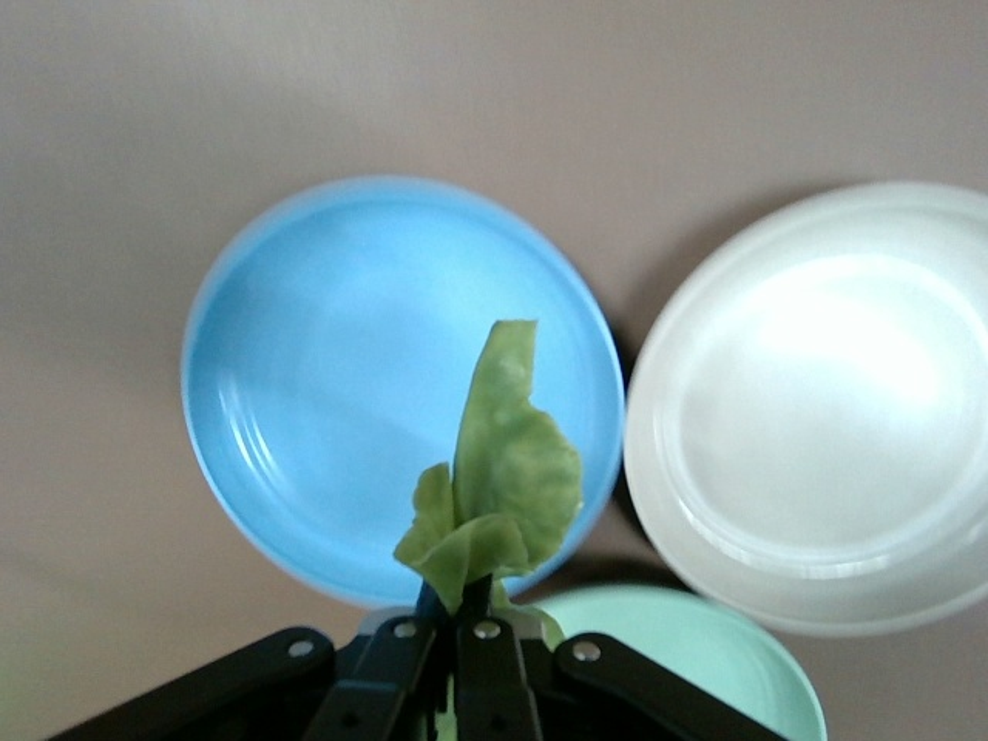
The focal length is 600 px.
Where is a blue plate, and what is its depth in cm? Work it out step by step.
Pixel: (324, 385)
Opposite edges: (184, 412), (619, 368)
Span in pixels = √((619 − 184)² + (412 − 368)²) = 437 px
Physical span ≈ 19.1 cm
Distance from the camera = focal length × physical span ÷ span in pixels = 600 × 19.1 ÷ 437 = 26.2 cm
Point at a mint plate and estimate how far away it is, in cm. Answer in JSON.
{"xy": [701, 658], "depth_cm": 29.1}
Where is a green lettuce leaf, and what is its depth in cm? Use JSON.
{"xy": [504, 459], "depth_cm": 14.7}
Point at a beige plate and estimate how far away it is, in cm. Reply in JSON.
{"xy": [803, 417], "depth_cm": 26.2}
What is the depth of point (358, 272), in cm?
25.7
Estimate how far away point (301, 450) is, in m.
0.29
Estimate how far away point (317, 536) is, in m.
0.30
